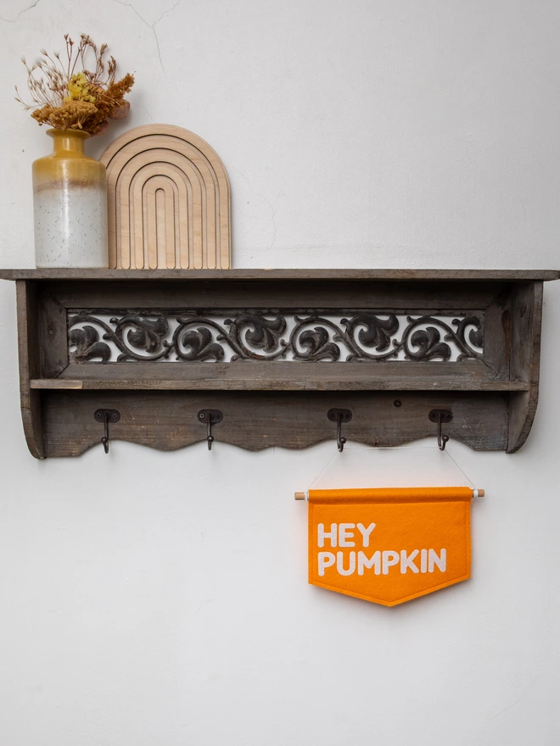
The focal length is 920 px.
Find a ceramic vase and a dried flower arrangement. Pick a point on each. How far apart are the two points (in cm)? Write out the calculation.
Ceramic vase: at (69, 204), depth ≈ 135.9 cm
Dried flower arrangement: at (76, 89), depth ≈ 135.5 cm
Offset across the image ≈ 17.0 cm
Depth offset = 135.9 − 135.5 = 0.4 cm
Straight-line distance = √(offset across the image² + depth offset²) = √(17.0² + 0.4²) = 17.0 cm
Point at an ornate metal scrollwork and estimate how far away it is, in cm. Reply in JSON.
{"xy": [272, 336], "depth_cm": 145.1}
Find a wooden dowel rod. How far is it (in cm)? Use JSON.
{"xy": [475, 495], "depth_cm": 147.5}
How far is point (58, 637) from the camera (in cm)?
148.0
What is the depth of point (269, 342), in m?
1.450
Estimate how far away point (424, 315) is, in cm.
145.8
